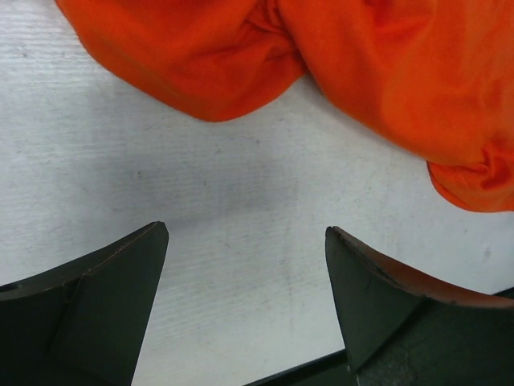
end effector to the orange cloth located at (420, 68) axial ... 0.110 meters
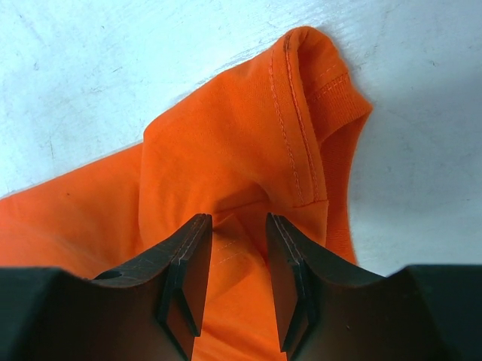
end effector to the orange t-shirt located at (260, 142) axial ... 0.018 meters
